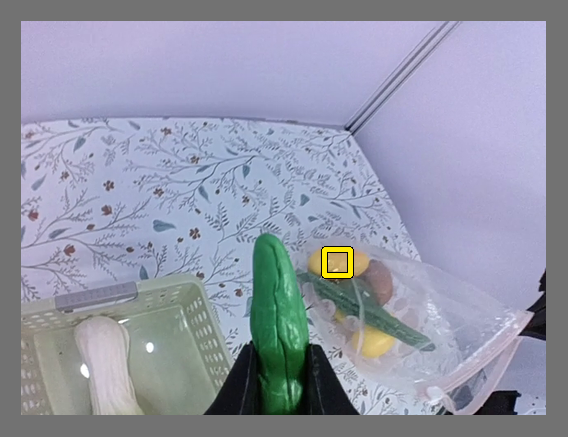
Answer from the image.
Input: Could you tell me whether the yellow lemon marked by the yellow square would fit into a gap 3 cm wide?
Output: No.
